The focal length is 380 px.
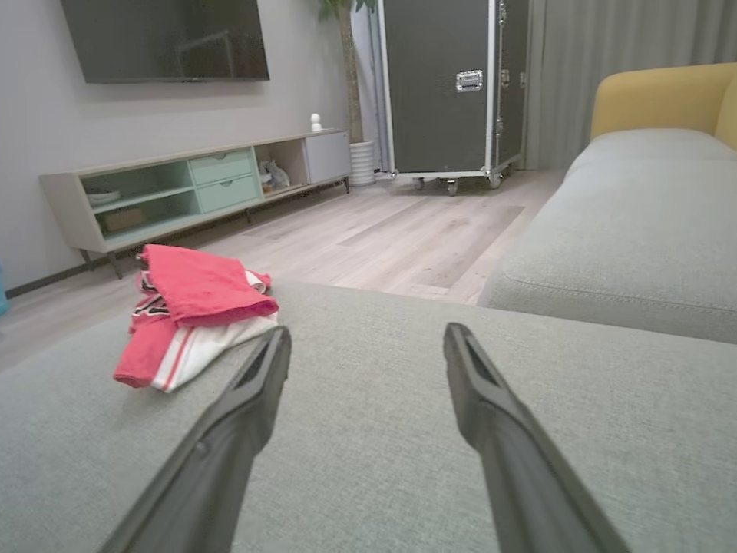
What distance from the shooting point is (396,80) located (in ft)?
8.477

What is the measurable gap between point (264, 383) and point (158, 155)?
2.528 metres

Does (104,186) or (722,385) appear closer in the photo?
(722,385)

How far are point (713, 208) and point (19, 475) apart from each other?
101.1cm

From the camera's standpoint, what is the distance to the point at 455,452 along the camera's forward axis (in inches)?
8.66

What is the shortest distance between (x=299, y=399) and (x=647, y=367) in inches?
10.50

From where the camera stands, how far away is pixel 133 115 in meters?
2.057

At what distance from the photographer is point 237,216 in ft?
9.036

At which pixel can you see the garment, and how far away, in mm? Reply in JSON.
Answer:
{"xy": [192, 315], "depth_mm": 341}

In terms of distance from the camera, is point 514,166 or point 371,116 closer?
point 514,166

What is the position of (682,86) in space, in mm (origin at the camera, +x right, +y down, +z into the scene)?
(1655, -1005, 2039)

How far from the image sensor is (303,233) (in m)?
2.186

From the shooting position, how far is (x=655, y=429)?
0.221m

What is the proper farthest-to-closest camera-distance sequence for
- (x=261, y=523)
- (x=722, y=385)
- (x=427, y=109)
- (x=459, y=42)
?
1. (x=427, y=109)
2. (x=459, y=42)
3. (x=722, y=385)
4. (x=261, y=523)

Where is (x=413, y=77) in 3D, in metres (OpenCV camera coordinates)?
(0.284, -1.264, 2.518)

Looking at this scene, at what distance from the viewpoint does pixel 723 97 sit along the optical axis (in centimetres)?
194.9

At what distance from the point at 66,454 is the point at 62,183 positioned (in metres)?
1.834

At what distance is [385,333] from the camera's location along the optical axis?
0.365 meters

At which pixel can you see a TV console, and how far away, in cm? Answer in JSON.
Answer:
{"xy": [192, 193], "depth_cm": 207.3}
